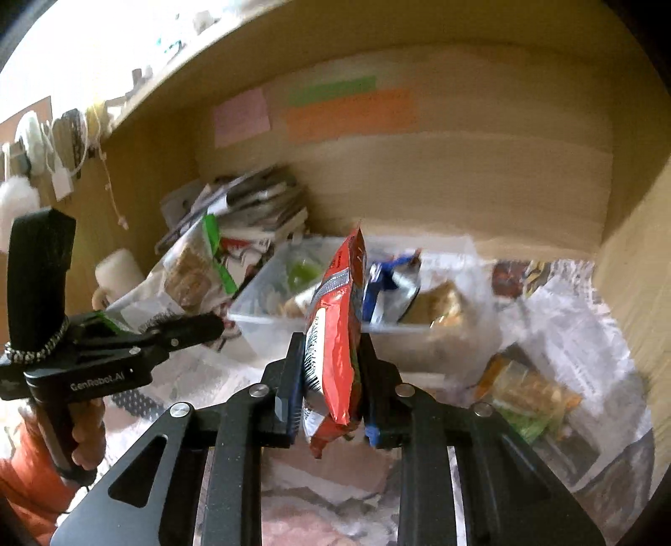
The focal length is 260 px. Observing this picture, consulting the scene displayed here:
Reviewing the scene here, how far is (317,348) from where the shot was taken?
89mm

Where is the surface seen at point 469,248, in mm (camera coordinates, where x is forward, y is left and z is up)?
(276, -169, 37)

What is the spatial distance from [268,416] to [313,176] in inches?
15.80

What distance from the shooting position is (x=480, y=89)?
0.22m

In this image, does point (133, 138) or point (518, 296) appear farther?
point (133, 138)

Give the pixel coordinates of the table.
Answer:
[587,336]

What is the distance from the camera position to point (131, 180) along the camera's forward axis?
0.36 m

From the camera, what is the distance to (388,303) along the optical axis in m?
0.20

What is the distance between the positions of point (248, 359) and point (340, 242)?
0.617 feet

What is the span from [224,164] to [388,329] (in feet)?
1.51

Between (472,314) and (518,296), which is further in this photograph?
(518,296)

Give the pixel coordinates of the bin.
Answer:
[269, 311]

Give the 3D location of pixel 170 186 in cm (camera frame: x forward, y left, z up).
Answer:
(44.7, 32.7, 19.5)

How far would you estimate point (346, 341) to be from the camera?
3.33 inches

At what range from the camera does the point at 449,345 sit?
19.1cm

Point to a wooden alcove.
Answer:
[461, 168]

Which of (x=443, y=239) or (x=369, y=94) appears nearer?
(x=369, y=94)

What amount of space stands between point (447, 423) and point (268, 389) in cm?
5.7

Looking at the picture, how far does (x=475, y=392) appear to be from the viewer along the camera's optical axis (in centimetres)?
19.4

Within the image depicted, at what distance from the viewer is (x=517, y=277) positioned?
1.009 feet
